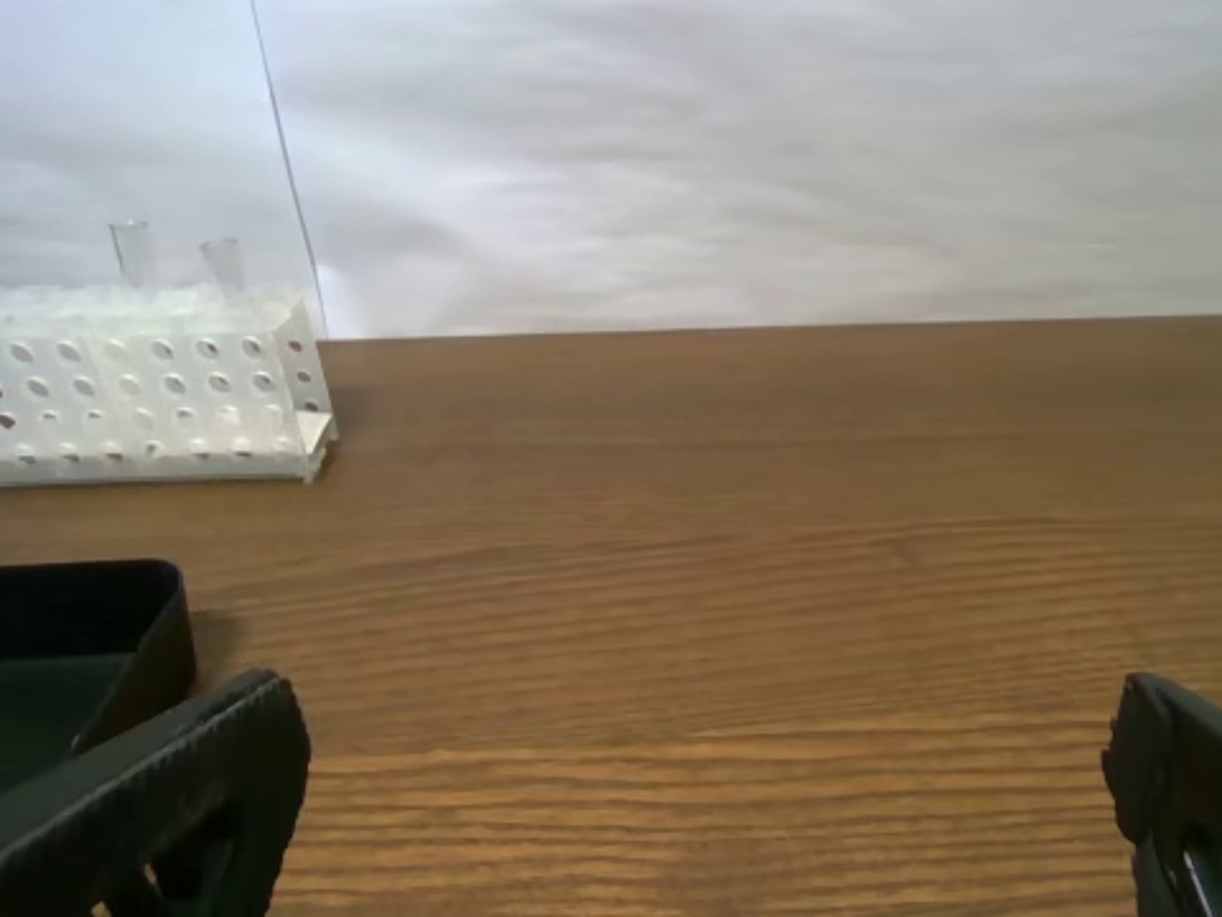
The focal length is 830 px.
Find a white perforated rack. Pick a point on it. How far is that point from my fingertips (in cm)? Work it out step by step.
Where the fingertips would meet: at (712, 714), depth ≈ 9.8 cm
White perforated rack: at (92, 383), depth ≈ 41.7 cm
Forward = object depth - fingertip depth = 41.7 - 9.8 = 31.9 cm
Right of the fingertips ≈ -31.2 cm
Down from the fingertips ≈ -7.1 cm
Total distance = sqrt(forward^2 + right^2 + down^2) = sqrt(31.9^2 + (-31.2)^2 + (-7.1)^2) = 45.2 cm
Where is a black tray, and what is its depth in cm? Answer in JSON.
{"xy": [72, 638], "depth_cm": 33.0}
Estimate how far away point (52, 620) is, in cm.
32.5
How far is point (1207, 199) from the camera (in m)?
0.623
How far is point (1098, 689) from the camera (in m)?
0.333
